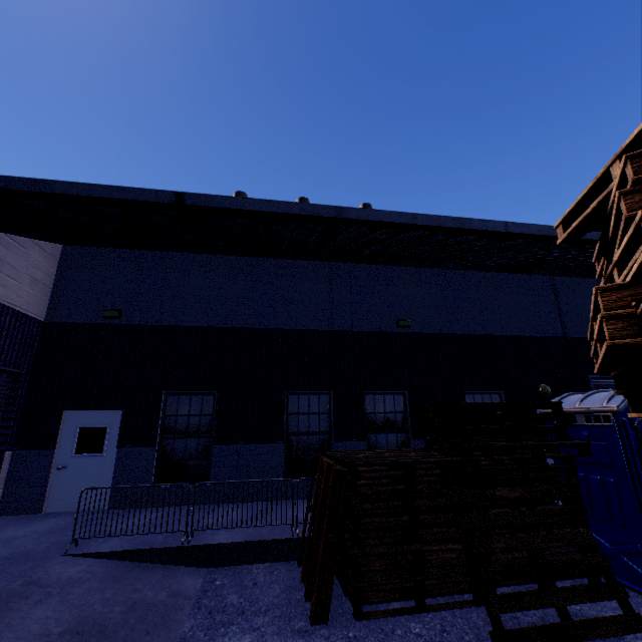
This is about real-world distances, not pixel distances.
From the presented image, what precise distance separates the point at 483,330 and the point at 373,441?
5.67 m

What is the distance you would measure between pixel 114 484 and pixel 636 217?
11.1m

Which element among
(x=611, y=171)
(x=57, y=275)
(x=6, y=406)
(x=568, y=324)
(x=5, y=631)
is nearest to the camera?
(x=611, y=171)

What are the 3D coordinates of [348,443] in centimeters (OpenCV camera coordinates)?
(84, 373, 974)

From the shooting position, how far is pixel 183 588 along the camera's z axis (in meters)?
5.08

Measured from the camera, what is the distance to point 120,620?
4.14 meters

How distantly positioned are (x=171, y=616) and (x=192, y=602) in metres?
0.43

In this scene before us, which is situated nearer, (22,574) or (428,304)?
(22,574)

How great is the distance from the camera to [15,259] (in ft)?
27.0

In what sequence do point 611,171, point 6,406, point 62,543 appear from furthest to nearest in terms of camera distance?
1. point 6,406
2. point 62,543
3. point 611,171

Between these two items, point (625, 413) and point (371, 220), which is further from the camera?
point (625, 413)

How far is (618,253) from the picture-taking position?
8.59 ft

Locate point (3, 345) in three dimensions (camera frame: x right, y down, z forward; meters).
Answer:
(-7.86, 0.61, 7.95)

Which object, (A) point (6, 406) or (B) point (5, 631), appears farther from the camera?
(A) point (6, 406)

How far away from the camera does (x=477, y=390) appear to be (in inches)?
428

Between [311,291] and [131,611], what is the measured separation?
8573mm

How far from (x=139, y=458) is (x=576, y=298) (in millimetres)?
16259

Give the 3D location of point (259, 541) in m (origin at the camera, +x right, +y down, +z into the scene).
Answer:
(-1.17, 4.17, 6.09)

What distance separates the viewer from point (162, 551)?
5.80m

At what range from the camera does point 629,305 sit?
81.7 inches

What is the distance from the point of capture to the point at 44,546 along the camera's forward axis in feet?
19.5

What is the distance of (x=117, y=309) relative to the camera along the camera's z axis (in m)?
9.70

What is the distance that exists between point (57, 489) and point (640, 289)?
464 inches
